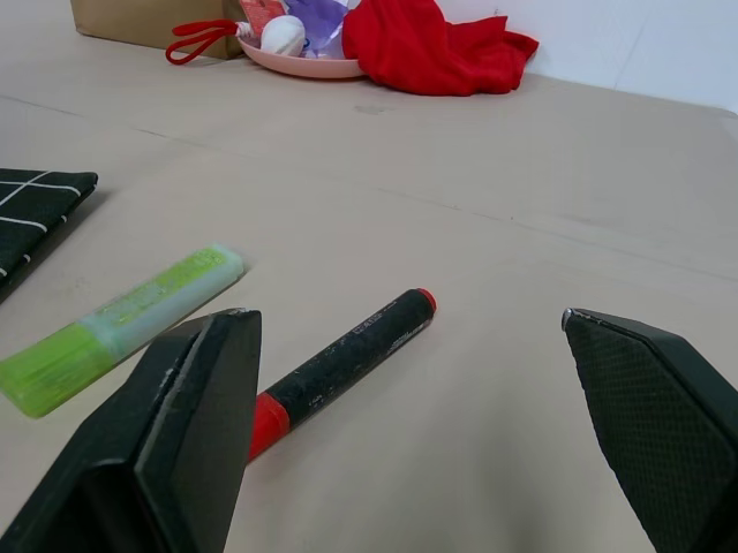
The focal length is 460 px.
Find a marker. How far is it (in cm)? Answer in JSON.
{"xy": [326, 375], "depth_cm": 16.8}
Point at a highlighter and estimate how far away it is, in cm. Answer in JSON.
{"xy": [47, 373], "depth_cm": 15.8}
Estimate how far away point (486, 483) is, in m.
0.144
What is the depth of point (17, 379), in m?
0.154
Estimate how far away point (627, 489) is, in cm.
7.8
